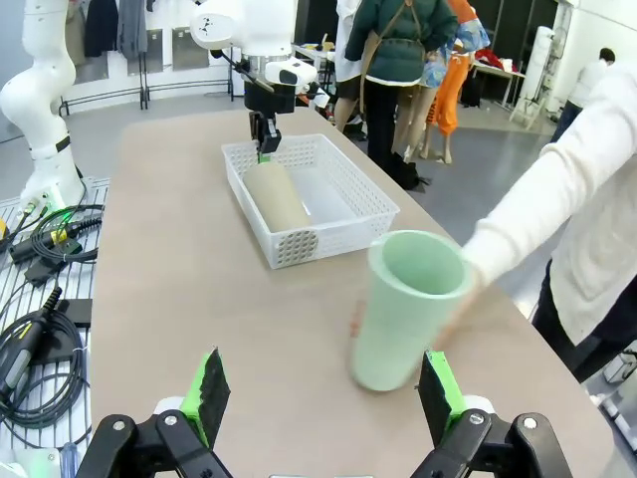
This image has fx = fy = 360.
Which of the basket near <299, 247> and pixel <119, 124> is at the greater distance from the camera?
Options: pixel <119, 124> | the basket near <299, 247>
pixel <119, 124>
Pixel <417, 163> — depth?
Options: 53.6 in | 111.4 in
111.4 in
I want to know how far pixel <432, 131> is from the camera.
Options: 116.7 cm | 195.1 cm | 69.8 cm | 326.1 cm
326.1 cm
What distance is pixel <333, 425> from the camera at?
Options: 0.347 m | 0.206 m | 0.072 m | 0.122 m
0.347 m
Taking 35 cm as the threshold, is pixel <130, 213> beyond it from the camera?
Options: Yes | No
Yes
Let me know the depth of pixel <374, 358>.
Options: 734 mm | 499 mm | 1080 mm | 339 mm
339 mm
